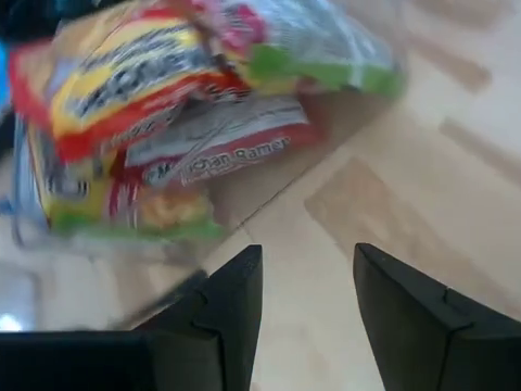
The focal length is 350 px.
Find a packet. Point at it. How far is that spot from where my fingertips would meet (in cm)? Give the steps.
Where the fingertips would meet: at (313, 260), depth ≈ 11.0 cm
Packet: at (106, 82), depth ≈ 18.2 cm
Forward = object depth - fingertip depth = 18.2 - 11.0 = 7.2 cm
Right of the fingertips ≈ -10.1 cm
Down from the fingertips ≈ -8.0 cm
Straight-line distance = √(forward² + right² + down²) = √(7.2² + (-10.1)² + (-8.0)²) = 14.8 cm
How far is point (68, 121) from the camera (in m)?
0.174
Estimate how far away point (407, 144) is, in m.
0.213
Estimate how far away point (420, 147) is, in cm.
20.8
